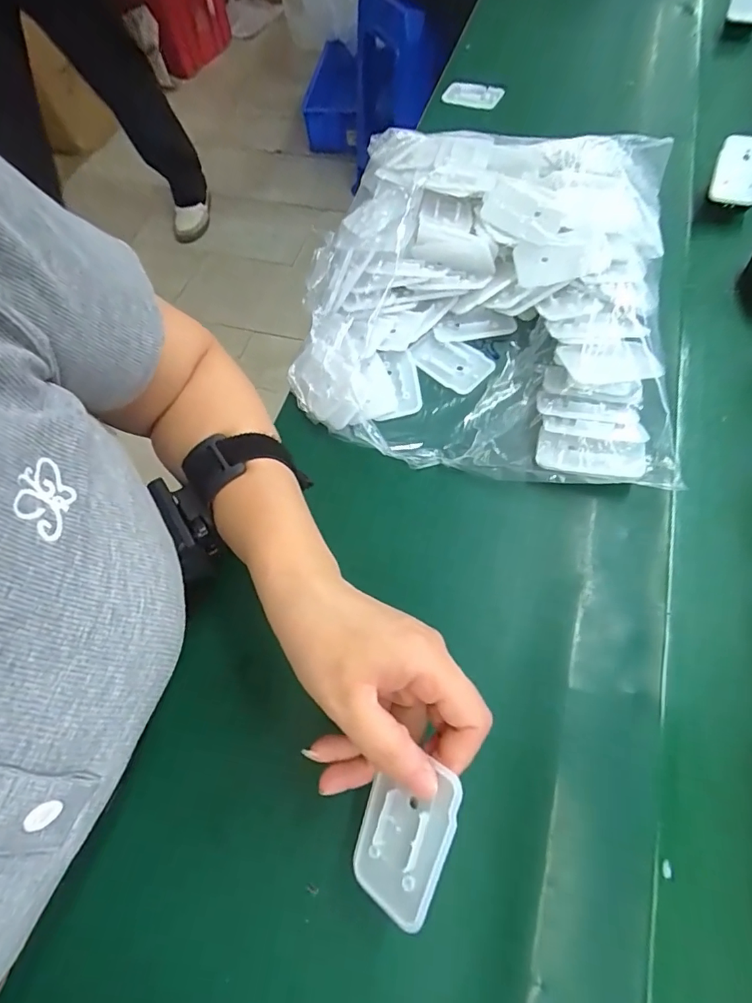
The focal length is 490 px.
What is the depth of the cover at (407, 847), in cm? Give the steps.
Edge pixels: (436, 761), (392, 921)
True size ≈ 7.6 cm
Size in the image = √((436 − 392)² + (921 − 761)²) = 166 px
Depth = focal length × true size ÷ size in the image = 490 × 7.6 ÷ 166 = 22.4 cm
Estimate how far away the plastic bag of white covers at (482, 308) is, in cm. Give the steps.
Edge pixels: (289, 370), (663, 370)
True size ≈ 29.7 cm
Size in the image = 663 − 289 = 374 px
Depth = focal length × true size ÷ size in the image = 490 × 29.7 ÷ 374 = 38.9 cm
